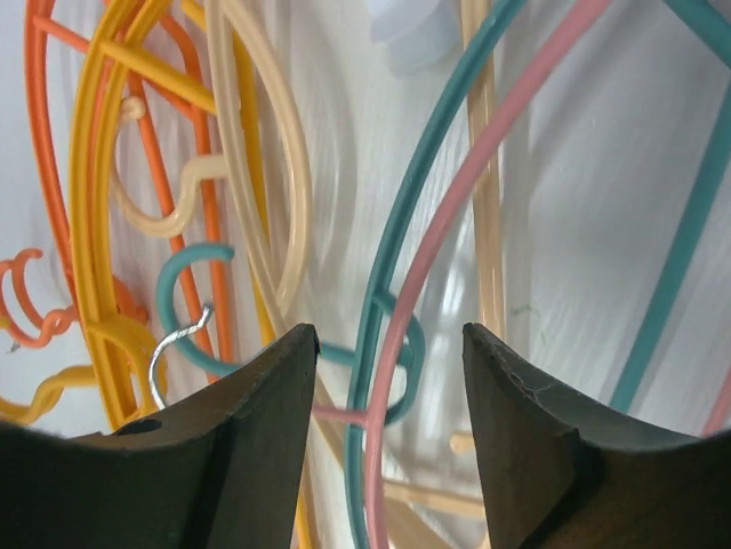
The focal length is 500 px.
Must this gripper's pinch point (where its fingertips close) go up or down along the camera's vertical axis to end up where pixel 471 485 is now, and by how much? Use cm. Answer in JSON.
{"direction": "down", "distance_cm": 8.0}

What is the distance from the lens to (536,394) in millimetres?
88

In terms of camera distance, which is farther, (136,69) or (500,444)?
(136,69)

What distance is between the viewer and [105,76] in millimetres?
217

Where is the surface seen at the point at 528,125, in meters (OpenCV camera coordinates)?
(0.057, -0.052, 0.168)

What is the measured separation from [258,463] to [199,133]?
0.625ft

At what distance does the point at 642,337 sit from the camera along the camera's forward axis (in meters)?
0.168

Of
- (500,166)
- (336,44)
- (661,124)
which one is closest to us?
(661,124)

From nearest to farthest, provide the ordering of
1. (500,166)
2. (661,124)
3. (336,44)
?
(661,124), (500,166), (336,44)

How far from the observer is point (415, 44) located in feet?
0.516

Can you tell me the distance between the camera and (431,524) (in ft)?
0.800

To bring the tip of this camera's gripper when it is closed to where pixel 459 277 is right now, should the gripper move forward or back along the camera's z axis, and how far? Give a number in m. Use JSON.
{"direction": "forward", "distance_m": 0.049}

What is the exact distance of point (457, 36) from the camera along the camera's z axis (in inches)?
6.09

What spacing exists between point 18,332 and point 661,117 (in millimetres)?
388

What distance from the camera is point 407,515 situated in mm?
247

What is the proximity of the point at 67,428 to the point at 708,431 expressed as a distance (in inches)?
17.83

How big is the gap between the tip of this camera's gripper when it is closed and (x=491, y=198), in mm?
65

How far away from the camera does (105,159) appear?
0.761 feet

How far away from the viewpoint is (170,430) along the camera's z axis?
7.3cm

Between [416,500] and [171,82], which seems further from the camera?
[416,500]

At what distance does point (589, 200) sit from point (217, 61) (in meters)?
0.152

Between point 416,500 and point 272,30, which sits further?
point 416,500

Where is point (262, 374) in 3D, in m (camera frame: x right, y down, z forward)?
(-0.021, 0.020, 0.101)

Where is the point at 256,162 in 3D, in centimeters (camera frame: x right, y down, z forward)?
(-4.7, -4.8, 21.7)

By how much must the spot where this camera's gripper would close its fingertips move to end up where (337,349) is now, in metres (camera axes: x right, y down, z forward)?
(-0.020, 0.019, 0.090)

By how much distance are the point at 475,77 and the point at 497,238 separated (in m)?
0.057

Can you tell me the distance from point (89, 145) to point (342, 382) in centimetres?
16.0
